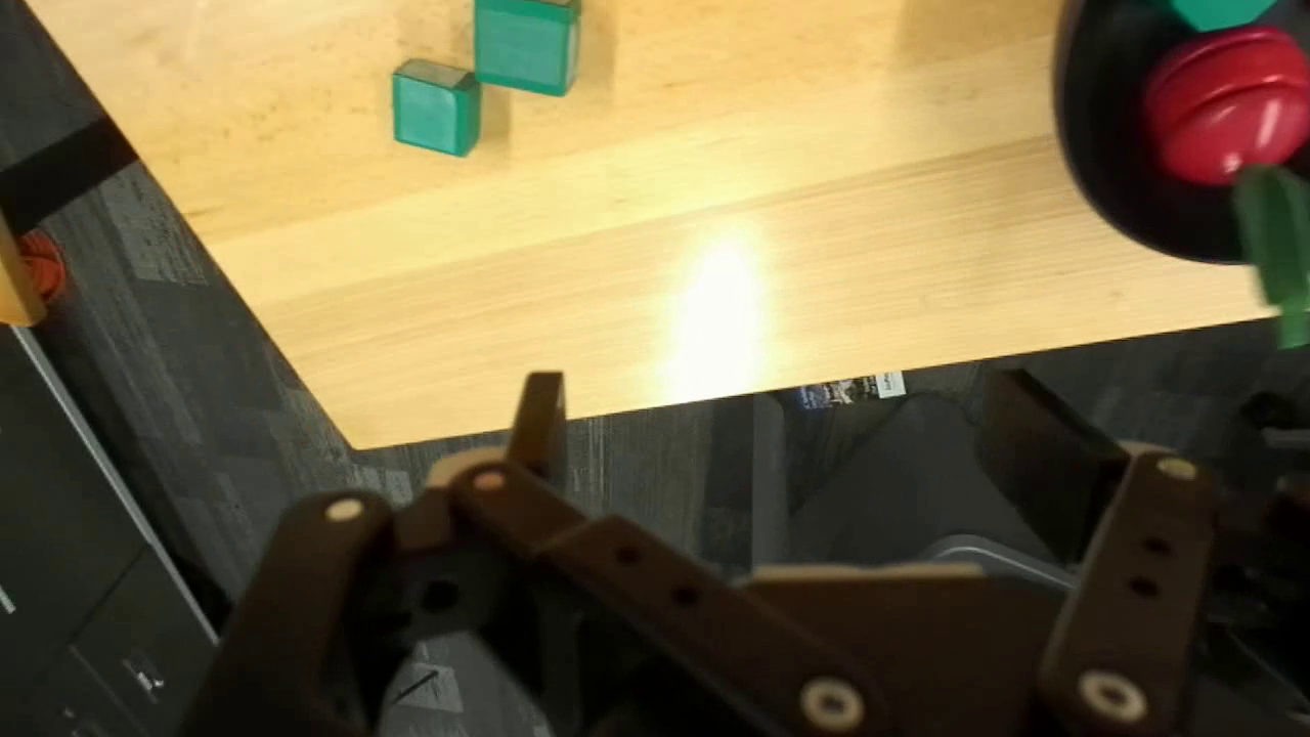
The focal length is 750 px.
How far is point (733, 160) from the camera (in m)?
0.362
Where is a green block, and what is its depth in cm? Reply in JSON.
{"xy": [434, 90], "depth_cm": 33.2}
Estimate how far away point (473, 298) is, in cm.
43.2
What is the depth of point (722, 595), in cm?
8.1
